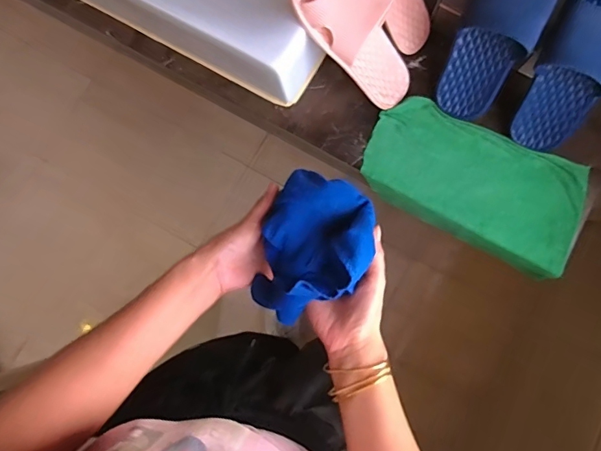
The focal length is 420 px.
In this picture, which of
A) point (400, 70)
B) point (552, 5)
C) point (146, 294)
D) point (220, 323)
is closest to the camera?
point (146, 294)

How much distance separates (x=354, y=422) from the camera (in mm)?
385

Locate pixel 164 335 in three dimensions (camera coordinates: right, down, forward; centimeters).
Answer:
(-11.8, 9.5, 40.8)

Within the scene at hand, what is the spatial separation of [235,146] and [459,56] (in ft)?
3.238

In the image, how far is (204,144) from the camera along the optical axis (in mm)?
1458

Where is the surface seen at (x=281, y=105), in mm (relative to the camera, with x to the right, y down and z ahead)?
(-28, -197, 676)

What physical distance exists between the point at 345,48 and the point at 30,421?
19.60 inches

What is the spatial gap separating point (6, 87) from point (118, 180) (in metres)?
0.549

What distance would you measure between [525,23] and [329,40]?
0.261m

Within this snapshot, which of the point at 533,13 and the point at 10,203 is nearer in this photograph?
the point at 533,13

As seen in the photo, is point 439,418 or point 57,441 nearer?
point 57,441

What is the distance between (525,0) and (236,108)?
0.461 metres

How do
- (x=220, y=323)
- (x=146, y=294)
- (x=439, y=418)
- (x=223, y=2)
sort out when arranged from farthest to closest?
(x=220, y=323)
(x=439, y=418)
(x=223, y=2)
(x=146, y=294)

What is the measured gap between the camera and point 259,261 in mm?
462

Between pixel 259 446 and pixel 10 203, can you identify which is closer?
pixel 259 446

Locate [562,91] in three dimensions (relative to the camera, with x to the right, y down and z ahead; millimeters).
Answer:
(384, -197, 557)

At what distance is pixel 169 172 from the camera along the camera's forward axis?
4.817 ft

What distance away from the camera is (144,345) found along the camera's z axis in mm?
396

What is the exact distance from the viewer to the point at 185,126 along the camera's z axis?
1455mm

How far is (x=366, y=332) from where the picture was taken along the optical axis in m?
0.393

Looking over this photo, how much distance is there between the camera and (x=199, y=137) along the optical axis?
57.15 inches

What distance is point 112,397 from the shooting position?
0.377 metres

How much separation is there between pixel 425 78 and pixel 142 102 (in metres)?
1.100
